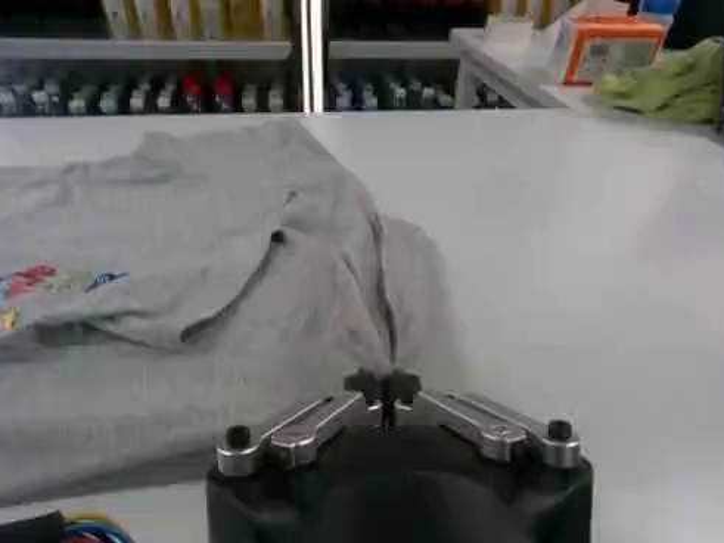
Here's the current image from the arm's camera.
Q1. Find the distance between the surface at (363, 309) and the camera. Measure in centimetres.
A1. 30.7

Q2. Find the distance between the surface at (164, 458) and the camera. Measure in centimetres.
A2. 22.5

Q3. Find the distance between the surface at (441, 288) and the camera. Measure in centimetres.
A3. 33.8

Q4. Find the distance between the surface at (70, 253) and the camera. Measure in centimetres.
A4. 35.4

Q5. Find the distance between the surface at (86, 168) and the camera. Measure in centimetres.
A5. 46.0

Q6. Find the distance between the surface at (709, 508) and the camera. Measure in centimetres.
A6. 21.3

